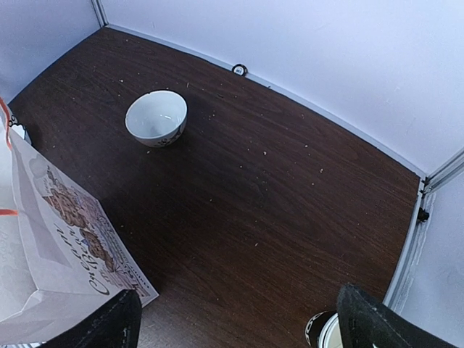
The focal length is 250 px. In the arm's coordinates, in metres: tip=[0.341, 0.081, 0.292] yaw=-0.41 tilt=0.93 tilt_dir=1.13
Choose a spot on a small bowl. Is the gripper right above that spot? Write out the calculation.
Small bowl: at (156, 116)
Spot straight below the gripper: (232, 301)
Gap right in the picture ≈ -0.150 m
Gap up in the picture ≈ 0.334 m
Picture right, in the arm's axes = (cos(yaw), sin(yaw)) = (cos(-0.41), sin(-0.41)) = (0.917, -0.399)
Picture up, in the arm's axes = (-sin(yaw), cos(yaw)) = (0.399, 0.917)
Move = gap right * picture right + gap up * picture up = -0.150 * (0.917, -0.399) + 0.334 * (0.399, 0.917) = (-0.004, 0.366) m
Target = tip + move = (0.341, 0.081) + (-0.004, 0.366) = (0.337, 0.447) m
Length of the move = sqrt((-0.004)^2 + 0.366^2) = 0.366 m
Lined up (within 0.02 m)? 0.366 >= 0.02, so no
